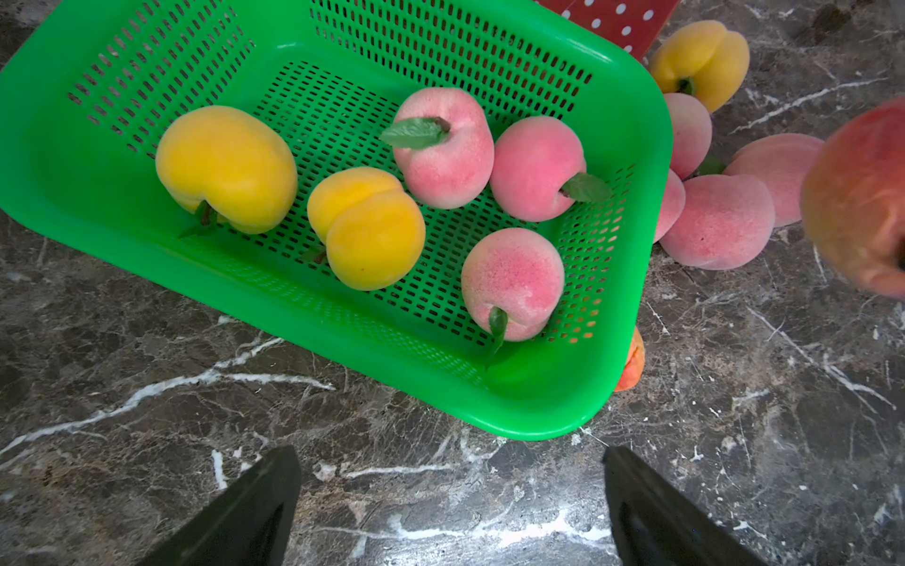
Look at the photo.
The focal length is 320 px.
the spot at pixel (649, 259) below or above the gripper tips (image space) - Above.
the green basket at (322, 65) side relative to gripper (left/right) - Left.
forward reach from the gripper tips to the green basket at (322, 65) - 11.6 inches.
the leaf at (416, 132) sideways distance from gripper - Left 0.9 inches.
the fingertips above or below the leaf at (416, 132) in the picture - Below.
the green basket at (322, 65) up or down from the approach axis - Up.
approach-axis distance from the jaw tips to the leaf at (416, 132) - 6.9 inches.
